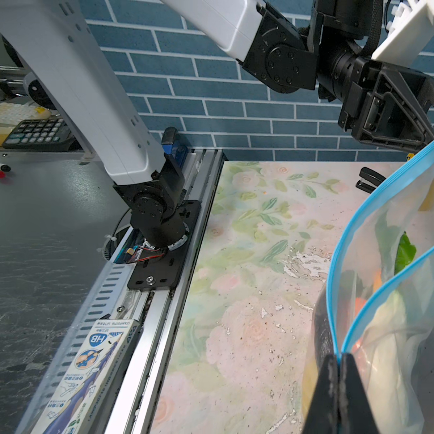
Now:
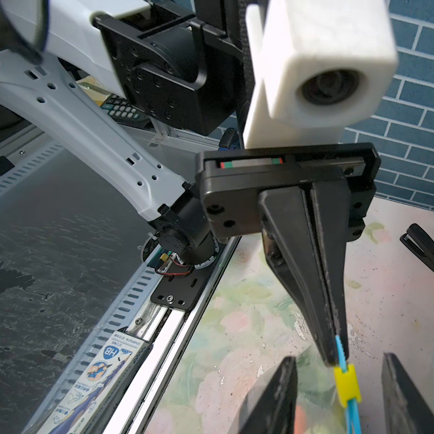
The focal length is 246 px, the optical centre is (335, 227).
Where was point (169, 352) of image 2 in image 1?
[164, 326]
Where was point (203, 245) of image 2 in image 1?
[172, 225]
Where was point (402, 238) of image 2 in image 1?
[357, 184]
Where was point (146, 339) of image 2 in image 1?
[135, 319]
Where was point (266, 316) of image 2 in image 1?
[254, 271]
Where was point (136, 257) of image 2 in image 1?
[98, 259]
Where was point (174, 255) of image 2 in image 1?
[143, 245]
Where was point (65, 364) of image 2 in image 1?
[43, 371]
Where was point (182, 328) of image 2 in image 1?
[171, 303]
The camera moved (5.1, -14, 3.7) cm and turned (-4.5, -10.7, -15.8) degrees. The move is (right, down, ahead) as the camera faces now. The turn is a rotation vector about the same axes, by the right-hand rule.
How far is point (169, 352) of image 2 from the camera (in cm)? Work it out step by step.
Match in image 1: (164, 326)
Lens distortion: small, but non-square pixels can throw off triangulation
Depth ~ 38.8 cm
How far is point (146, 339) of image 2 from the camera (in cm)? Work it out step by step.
Match in image 1: (135, 319)
Lens distortion: small, but non-square pixels can throw off triangulation
Depth ~ 38.6 cm
